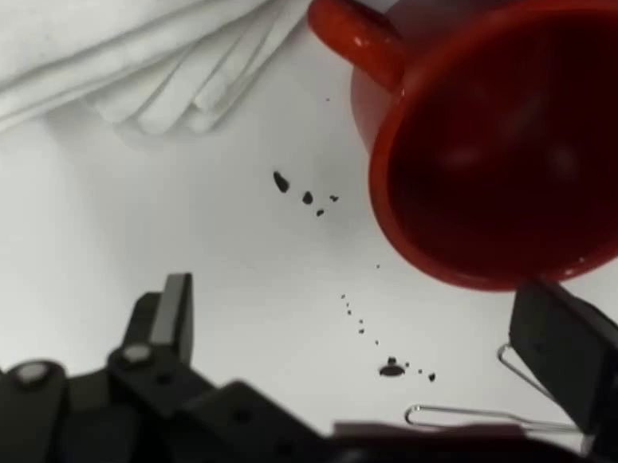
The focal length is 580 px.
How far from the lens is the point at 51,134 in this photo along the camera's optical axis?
0.24m

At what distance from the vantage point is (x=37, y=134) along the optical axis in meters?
0.24

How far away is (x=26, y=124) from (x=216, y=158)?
8.2 cm

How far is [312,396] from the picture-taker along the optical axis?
13.24 inches

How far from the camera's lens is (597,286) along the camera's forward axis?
304 millimetres

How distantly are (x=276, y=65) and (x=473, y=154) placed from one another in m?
0.09

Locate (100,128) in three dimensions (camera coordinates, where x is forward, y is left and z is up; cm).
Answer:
(24.1, 8.9, 4.4)

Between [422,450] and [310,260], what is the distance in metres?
0.19

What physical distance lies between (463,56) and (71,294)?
222mm

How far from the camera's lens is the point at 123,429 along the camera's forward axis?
10.9cm

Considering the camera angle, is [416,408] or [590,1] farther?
[416,408]

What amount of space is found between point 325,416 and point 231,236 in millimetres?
136

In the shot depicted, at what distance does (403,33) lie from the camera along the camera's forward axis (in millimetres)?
182

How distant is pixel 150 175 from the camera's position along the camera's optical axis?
10.01 inches

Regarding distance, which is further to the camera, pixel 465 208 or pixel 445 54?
pixel 465 208

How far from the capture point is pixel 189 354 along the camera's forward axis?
13.4 cm

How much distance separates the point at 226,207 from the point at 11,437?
0.18 m

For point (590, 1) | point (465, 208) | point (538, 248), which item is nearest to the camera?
point (590, 1)

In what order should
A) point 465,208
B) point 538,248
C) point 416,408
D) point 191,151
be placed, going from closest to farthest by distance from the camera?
1. point 538,248
2. point 465,208
3. point 191,151
4. point 416,408

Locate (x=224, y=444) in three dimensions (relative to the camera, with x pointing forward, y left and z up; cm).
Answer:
(8.5, 1.2, -3.1)

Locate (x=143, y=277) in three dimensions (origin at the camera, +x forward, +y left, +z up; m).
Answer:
(0.284, 0.082, -0.023)

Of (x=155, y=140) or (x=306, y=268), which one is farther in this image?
(x=306, y=268)

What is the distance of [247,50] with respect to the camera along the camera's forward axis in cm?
20.8
